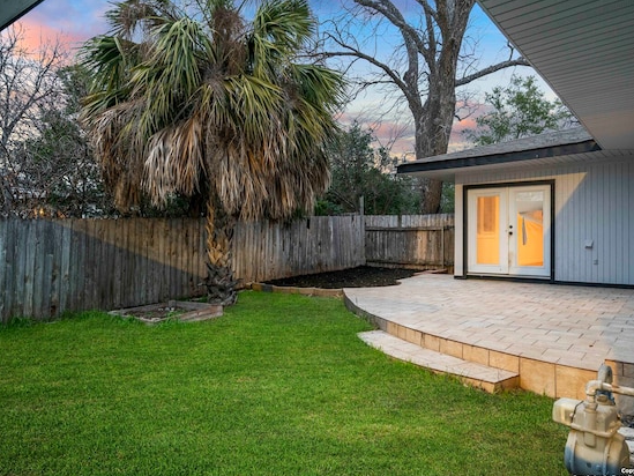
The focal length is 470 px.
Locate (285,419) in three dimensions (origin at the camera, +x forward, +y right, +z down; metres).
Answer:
(3.20, -0.22, 1.25)

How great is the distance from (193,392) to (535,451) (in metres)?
2.44

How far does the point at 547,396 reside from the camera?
3.81 metres

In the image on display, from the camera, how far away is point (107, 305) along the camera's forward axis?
727 cm

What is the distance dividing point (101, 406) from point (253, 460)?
1.43 m

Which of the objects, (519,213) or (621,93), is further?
(519,213)

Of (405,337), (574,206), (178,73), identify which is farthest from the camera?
(574,206)

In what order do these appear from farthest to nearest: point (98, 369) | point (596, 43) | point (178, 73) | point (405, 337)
point (178, 73) → point (405, 337) → point (98, 369) → point (596, 43)

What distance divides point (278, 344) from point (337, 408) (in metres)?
1.81

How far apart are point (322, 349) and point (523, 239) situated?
6.51m

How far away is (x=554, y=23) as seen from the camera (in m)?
3.14

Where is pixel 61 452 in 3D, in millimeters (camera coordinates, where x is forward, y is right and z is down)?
(2676, -1493, 1253)

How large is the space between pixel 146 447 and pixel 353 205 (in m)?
15.1

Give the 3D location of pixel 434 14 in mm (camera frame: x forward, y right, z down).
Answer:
(16346, 4100, -7800)

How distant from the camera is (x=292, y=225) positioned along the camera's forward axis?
36.3 ft

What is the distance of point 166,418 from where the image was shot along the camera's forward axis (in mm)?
3162

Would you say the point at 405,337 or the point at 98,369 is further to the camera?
the point at 405,337

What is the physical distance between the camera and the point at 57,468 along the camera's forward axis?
2.49 m

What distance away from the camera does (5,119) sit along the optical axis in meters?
6.99

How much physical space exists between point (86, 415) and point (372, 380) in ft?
7.41

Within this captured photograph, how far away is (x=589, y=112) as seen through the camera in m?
5.16

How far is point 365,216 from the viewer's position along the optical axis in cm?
1353

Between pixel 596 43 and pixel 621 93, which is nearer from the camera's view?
pixel 596 43
